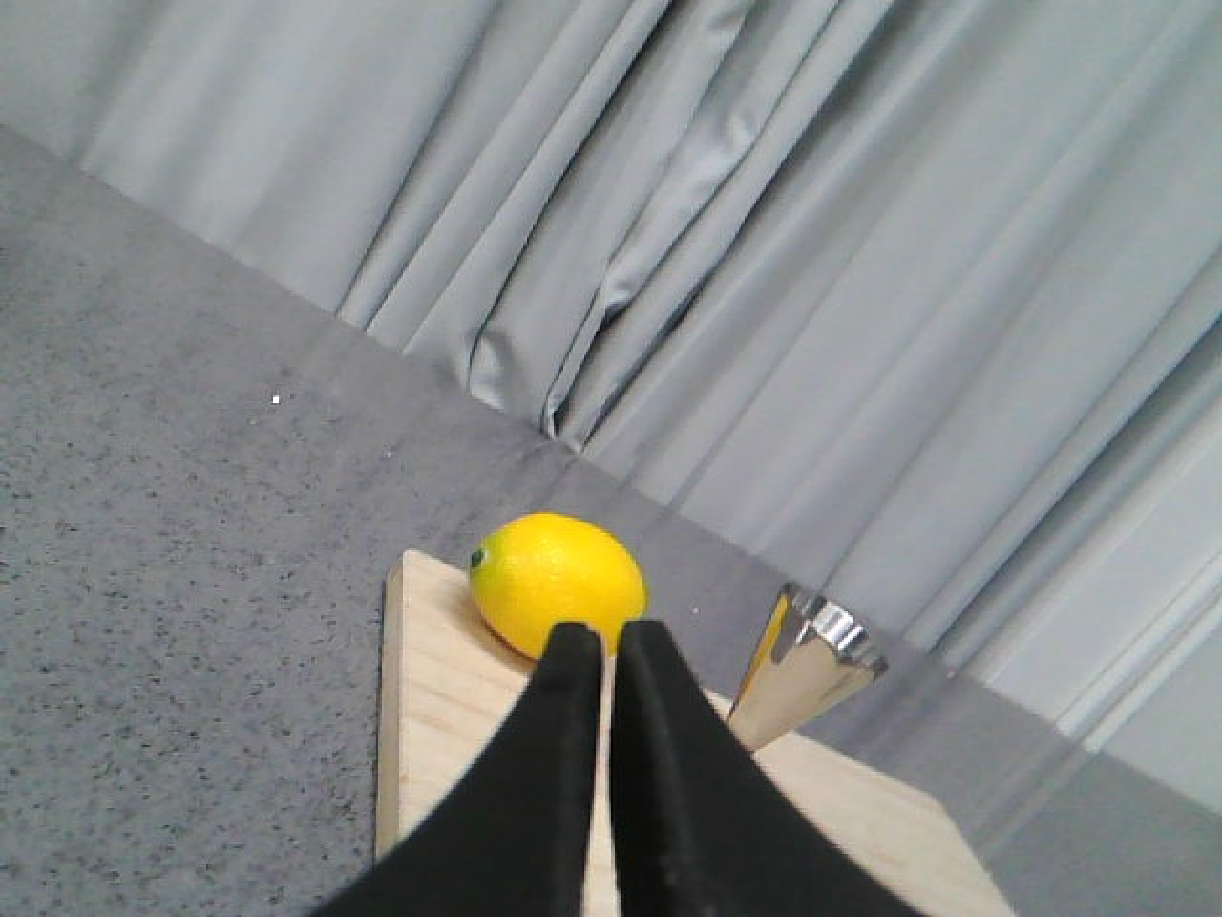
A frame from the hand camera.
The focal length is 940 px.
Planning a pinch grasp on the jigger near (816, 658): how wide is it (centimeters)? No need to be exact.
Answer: 4 cm.
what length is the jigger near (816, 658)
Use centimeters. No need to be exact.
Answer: 5 cm.
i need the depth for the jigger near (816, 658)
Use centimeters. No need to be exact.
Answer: 33 cm.
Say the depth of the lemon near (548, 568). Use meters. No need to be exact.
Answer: 0.40 m.
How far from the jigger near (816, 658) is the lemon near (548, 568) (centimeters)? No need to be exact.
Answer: 12 cm.
